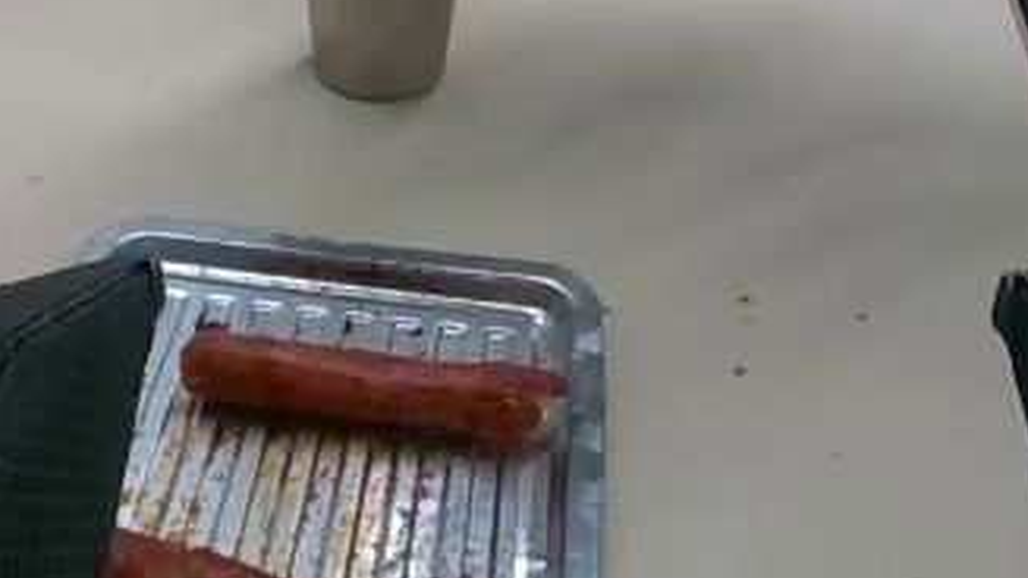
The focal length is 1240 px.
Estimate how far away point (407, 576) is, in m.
0.29
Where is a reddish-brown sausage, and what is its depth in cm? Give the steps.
Position in the image: (501, 406)
Endpoints: (182, 361), (559, 415)
Apparent size = sqrt((559 - 182)^2 + (415 - 361)^2) = 381 px
Real size ≈ 9.9 cm
Depth = focal length * real size / apparent size = 1240 * 9.9 / 381 = 32.2 cm
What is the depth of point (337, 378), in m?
0.32
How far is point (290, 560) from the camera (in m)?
0.29
